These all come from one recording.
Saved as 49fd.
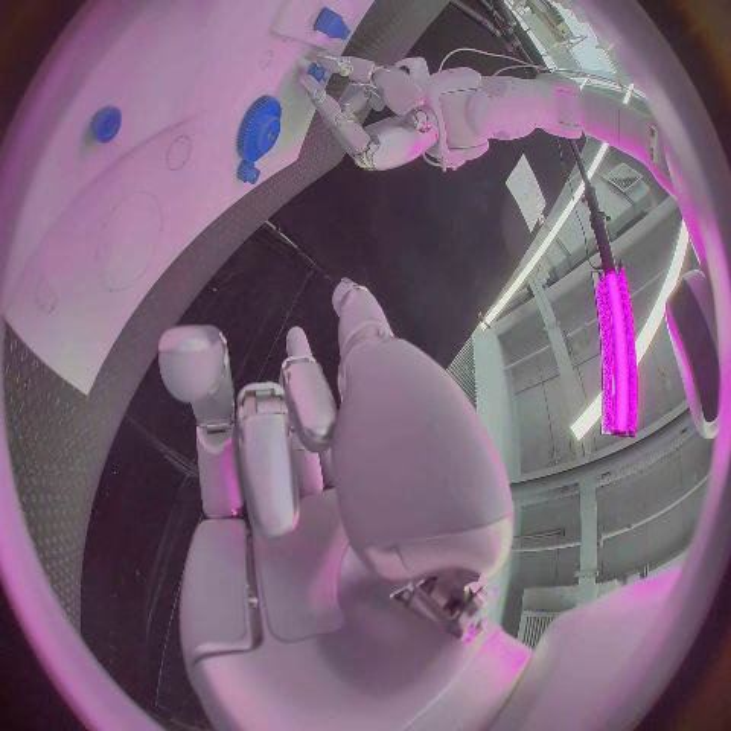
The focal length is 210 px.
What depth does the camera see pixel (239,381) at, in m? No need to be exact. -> Approx. 0.67 m.
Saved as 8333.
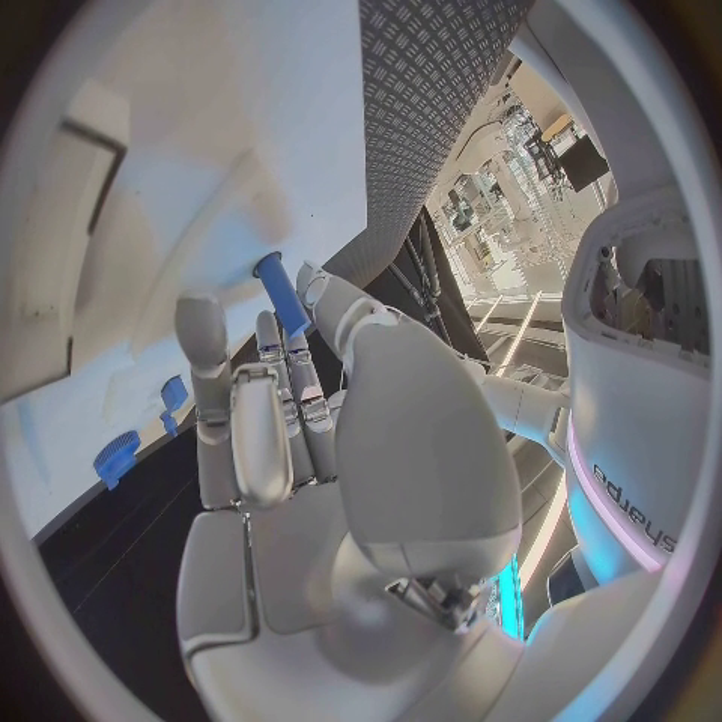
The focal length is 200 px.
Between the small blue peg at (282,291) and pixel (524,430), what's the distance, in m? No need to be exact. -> Approx. 0.48 m.
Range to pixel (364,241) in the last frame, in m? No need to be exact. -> Approx. 0.25 m.
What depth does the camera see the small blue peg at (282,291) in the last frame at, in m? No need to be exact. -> Approx. 0.11 m.
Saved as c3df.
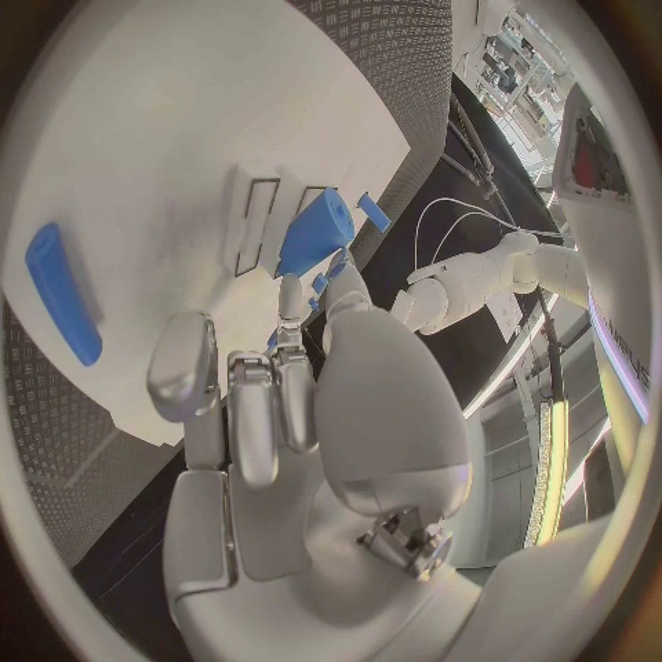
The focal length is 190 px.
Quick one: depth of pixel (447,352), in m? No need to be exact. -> Approx. 0.95 m.
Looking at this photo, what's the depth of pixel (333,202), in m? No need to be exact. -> Approx. 0.11 m.
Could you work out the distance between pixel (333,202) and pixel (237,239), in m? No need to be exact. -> Approx. 0.06 m.
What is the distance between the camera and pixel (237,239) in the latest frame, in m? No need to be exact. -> Approx. 0.09 m.
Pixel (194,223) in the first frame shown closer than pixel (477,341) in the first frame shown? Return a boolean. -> True
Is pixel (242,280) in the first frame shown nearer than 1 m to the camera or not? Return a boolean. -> True
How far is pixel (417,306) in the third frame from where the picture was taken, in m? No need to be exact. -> Approx. 0.31 m.
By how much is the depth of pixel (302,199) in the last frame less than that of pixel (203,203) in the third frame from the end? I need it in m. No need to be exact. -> 0.04 m.
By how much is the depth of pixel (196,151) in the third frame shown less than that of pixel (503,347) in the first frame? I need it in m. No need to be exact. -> 2.89 m.
